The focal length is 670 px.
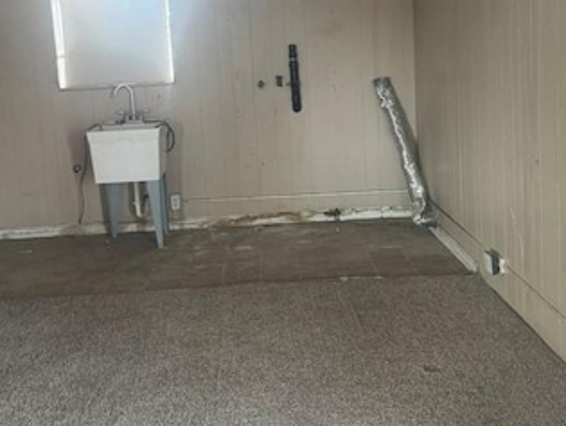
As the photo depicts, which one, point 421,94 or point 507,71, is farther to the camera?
point 421,94

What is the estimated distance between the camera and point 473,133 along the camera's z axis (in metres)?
3.76

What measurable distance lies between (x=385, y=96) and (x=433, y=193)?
78cm

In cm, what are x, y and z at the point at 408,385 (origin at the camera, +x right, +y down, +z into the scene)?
(47, 64, 265)

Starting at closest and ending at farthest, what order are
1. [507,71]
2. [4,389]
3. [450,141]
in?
[4,389] < [507,71] < [450,141]

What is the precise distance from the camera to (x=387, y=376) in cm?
272

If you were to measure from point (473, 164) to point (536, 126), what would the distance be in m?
0.93

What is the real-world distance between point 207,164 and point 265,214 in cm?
58

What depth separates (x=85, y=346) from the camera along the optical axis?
119 inches

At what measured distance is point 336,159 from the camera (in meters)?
5.06

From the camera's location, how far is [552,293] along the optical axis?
2889 millimetres

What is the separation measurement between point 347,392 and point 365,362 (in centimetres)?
26

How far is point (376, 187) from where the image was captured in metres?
5.12

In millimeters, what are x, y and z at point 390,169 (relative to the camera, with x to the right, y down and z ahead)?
(800, -334, 5107)

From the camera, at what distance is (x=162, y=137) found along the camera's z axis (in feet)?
15.3

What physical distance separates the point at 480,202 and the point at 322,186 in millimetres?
1572

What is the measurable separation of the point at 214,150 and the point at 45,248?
4.55ft

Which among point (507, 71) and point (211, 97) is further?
point (211, 97)

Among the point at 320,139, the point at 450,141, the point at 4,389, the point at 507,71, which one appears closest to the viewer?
the point at 4,389

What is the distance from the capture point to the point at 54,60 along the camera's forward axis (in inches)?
182

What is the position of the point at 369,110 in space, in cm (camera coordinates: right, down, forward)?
(63, -77, 500)

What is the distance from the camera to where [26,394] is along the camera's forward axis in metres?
2.62

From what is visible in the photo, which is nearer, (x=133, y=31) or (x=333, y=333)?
(x=333, y=333)
